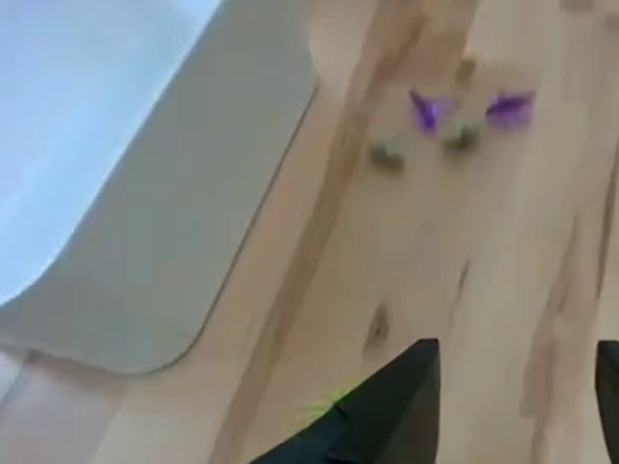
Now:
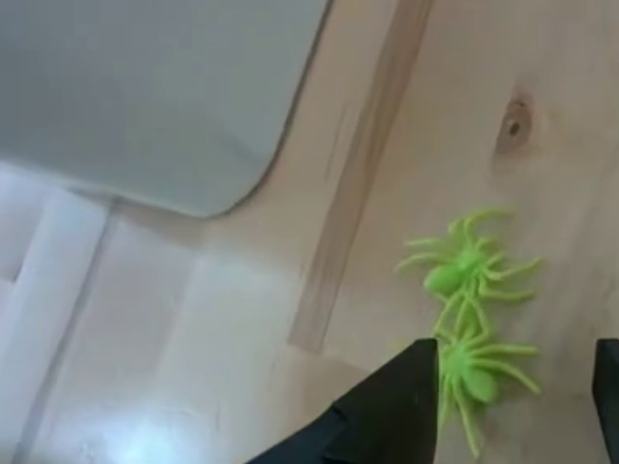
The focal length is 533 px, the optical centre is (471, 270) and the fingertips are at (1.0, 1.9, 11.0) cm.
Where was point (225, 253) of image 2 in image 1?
[146, 403]
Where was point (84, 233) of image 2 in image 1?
out of view
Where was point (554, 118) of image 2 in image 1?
[402, 326]
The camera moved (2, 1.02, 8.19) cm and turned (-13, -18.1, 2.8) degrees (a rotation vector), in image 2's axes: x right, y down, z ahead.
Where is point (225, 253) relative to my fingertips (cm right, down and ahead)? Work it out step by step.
In image 1: (146, 403)
Lens distortion: small
Corrected for the turn = (146, 403) rotated by (13, 18.1, -2.8) degrees = (354, 280)
Shift in x = 354 - 225 = 129 px
Pixels from centre = 354 - 471 = -117 px
Depth = (focal length · move right - pixels from centre · move ahead) / shift = (533 · 2 - (-117) · 8.19) / 129 = (1066 - (-958.23)) / 129 = 2024.23 / 129 = 15.7 cm
Right of the camera = (x - centre x) · depth / focal length = (225 - 471) · 15.7 / 533 = -7.2 cm
Down from the camera = (y - centre y) · depth / focal length = (253 - 270) · 15.7 / 533 = -0.5 cm
From the fingertips = (right, down, depth) - fingertips = (-7.2, -0.5, 15.7) - (1.0, 1.9, 11.0) = (-8.2, -2.4, 4.7) cm
If I closed now, would that point be between the fingertips? no
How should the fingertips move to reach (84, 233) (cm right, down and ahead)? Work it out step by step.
In image 1: out of view, so can't triangulate
Depth by eye ≈ 18.4 cm
Right of the camera ≈ -13.6 cm
Down from the camera ≈ -1.3 cm
From the fingertips = (right, down, depth) - fingertips = (-13.6, -1.3, 18.4) - (1.0, 1.9, 11.0) = (-14.6, -3.2, 7.4) cm
If I closed now, would that point be between the fingertips? no
